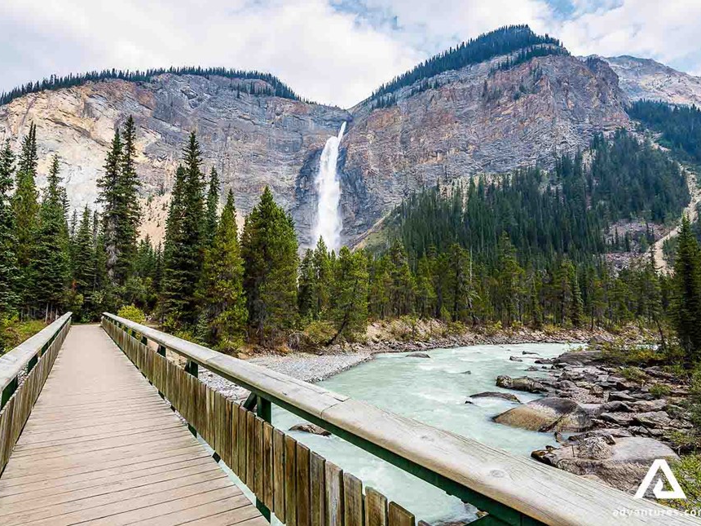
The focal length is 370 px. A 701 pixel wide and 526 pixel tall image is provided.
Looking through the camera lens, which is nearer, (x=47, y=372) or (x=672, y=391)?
(x=47, y=372)

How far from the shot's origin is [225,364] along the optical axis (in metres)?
3.16

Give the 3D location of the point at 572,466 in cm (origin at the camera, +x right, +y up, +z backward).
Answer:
(450, -415, -779)

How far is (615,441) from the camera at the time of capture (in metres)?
9.14

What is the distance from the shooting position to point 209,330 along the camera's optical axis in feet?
66.3

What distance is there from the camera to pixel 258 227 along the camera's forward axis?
23.8m

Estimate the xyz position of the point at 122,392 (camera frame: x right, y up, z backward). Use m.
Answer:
(-4.01, -2.28, -6.31)

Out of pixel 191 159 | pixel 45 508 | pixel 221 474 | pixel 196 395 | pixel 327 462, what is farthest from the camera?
pixel 191 159

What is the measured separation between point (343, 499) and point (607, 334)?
62.9 m

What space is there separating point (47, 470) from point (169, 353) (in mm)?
19011

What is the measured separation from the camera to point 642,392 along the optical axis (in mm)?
16085

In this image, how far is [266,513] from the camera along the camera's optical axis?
2518 millimetres

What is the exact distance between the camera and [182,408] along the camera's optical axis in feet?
14.1

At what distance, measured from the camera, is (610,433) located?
10.1 m

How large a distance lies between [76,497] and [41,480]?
0.56 m

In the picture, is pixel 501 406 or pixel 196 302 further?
pixel 196 302

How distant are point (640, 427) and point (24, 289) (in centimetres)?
3556

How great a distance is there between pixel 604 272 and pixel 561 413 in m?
61.5

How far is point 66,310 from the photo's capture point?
98.0ft

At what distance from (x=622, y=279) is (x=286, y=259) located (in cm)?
6381

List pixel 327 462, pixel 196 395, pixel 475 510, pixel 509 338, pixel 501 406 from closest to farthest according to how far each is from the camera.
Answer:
pixel 327 462 → pixel 196 395 → pixel 475 510 → pixel 501 406 → pixel 509 338

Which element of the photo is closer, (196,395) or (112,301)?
(196,395)

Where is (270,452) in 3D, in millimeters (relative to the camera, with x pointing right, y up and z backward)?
(-503, -1173, -2274)
